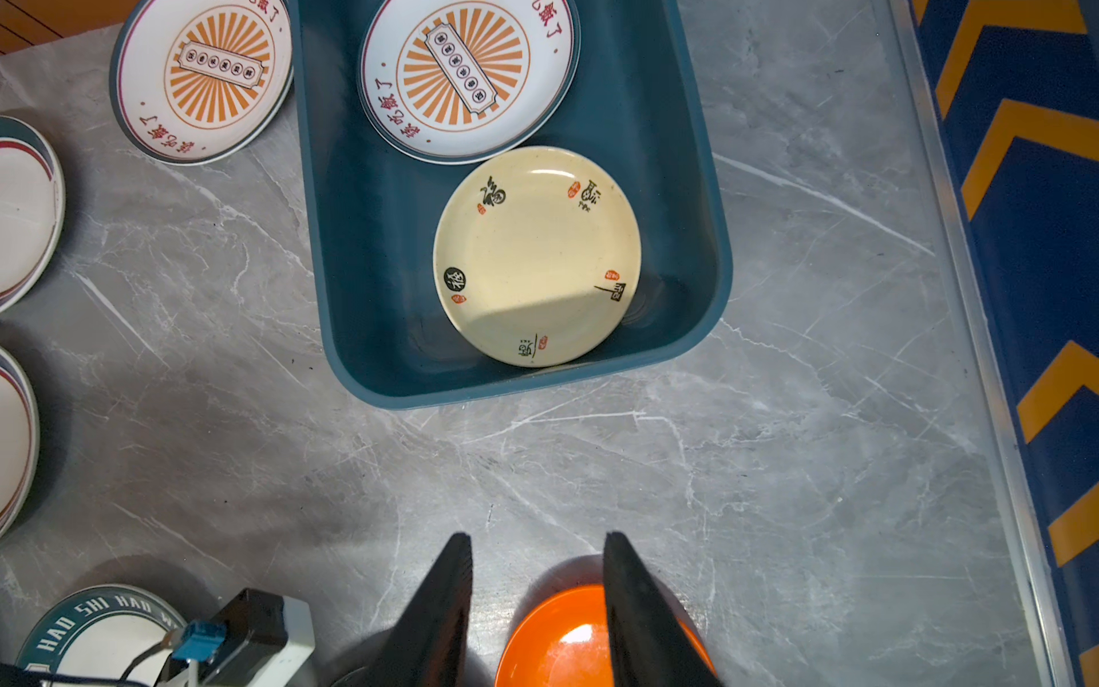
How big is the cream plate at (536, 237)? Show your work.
Actual span ≈ 15.0 cm
Edge pixels: (510, 363), (563, 150)
Apparent span = √((563 − 510)² + (363 − 150)²) = 219 px
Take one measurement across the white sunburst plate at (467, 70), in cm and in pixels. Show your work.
Actual span ≈ 16.7 cm
Edge pixels: (359, 82), (570, 82)
Apparent span = 570 − 359 = 211 px
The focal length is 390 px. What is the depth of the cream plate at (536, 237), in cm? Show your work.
Depth = focal length × actual span / apparent span = 390 × 15.0 / 219 = 26.7 cm
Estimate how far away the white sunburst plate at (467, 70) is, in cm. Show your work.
Depth = focal length × actual span / apparent span = 390 × 16.7 / 211 = 30.9 cm
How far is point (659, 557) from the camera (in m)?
0.273
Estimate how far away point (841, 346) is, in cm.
27.2
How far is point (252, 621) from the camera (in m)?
0.203
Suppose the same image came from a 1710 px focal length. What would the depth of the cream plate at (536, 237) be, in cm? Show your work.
Depth = focal length × actual span / apparent span = 1710 × 15.0 / 219 = 117.1 cm
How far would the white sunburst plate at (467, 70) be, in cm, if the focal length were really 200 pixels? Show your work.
Depth = focal length × actual span / apparent span = 200 × 16.7 / 211 = 15.8 cm
